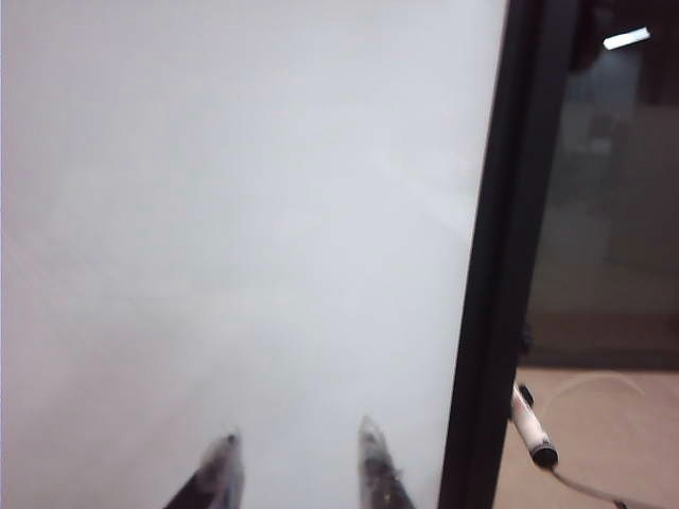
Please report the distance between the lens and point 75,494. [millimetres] It's 366 millimetres away.
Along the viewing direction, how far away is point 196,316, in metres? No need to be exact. Looks like 0.33 metres.
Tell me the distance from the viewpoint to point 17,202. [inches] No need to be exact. I'd say 12 inches.
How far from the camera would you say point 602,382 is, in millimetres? Estimated at 2184 millimetres.
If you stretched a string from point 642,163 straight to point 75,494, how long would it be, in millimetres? About 2126 millimetres, straight-line.
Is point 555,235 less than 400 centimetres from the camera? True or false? True.
